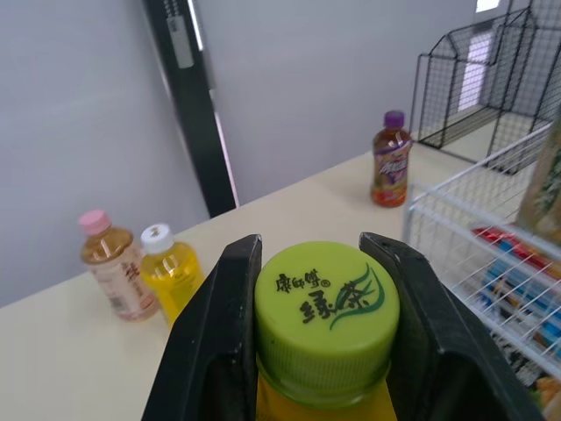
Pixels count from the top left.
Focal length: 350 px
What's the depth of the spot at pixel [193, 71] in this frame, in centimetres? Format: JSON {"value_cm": 62.2}
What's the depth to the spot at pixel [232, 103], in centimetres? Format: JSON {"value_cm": 72.0}
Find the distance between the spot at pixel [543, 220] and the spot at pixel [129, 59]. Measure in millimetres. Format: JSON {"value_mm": 610}
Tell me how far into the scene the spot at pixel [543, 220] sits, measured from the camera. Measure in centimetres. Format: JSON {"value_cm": 24.5}
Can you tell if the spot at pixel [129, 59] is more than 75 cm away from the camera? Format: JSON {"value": false}
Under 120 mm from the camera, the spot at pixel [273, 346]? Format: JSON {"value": true}
